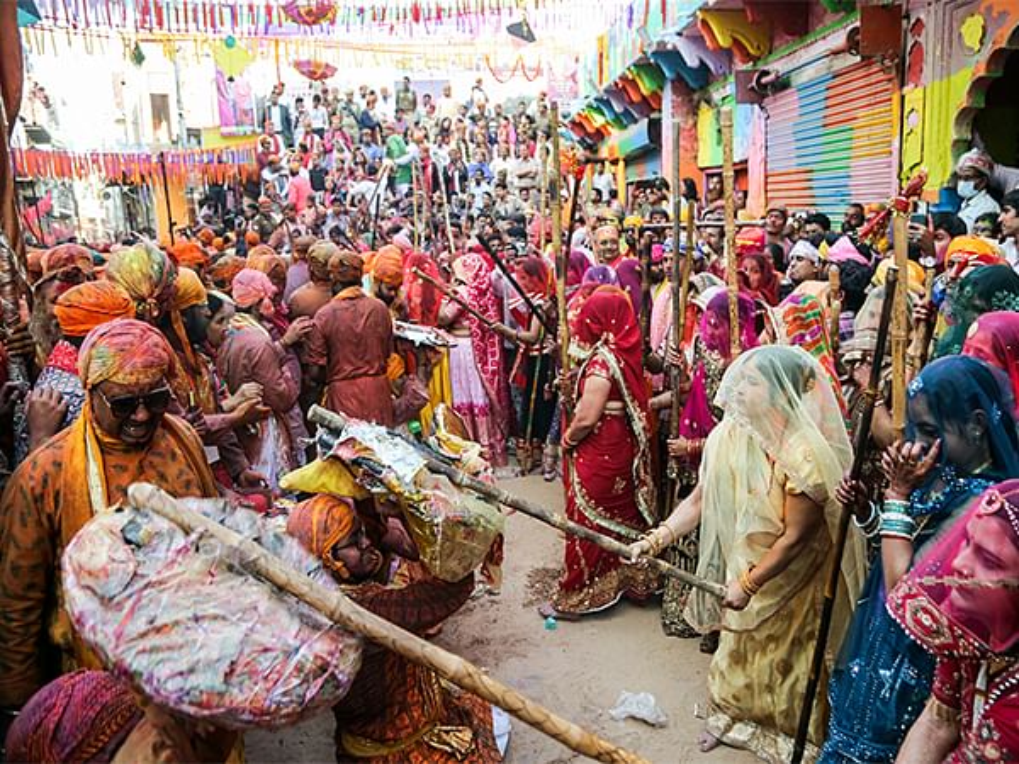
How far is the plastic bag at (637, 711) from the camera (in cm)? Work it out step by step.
Endpoints: (608, 711), (667, 721)
Actual size: about 26.7 cm
Size in pixels = sqrt((667 - 608)^2 + (721 - 711)^2) = 60 px
Focal length: about 840 px
Distance = focal length * actual size / size in pixels = 840 * 26.7 / 60 = 373.8 cm
